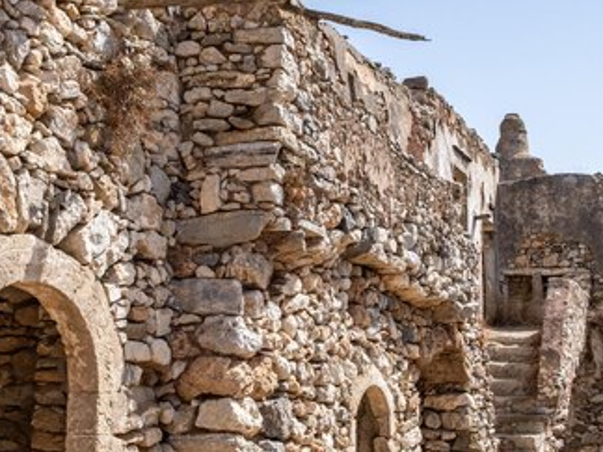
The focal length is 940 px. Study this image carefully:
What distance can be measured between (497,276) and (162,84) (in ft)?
46.4

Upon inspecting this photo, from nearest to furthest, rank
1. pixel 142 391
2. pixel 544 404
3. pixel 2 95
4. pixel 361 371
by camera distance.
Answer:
pixel 2 95 → pixel 142 391 → pixel 361 371 → pixel 544 404

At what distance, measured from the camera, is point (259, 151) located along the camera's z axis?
644cm

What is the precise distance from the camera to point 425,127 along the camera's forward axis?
34.9 feet

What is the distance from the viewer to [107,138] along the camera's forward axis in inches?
229

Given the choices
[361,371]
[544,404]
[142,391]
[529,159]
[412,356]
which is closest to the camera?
[142,391]

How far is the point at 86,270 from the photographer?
552 cm

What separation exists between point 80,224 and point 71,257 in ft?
0.73

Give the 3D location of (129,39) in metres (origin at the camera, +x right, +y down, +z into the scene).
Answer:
(-1.13, -1.22, 6.17)

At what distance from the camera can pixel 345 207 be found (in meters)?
7.77

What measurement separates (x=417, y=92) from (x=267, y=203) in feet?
16.6

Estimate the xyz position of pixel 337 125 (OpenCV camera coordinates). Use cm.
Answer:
(29, -82, 775)

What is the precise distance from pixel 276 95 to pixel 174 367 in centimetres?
198

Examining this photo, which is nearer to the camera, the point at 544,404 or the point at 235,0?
the point at 235,0

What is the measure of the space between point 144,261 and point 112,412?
1.07 m

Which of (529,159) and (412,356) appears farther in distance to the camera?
(529,159)

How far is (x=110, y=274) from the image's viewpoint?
5.80 meters

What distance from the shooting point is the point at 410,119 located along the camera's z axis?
398 inches

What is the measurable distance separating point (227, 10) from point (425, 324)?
195 inches

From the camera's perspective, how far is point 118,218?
5916 mm

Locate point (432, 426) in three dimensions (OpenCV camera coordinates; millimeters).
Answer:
(1584, 2431, 11324)

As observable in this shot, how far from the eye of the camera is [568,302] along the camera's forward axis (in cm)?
1604
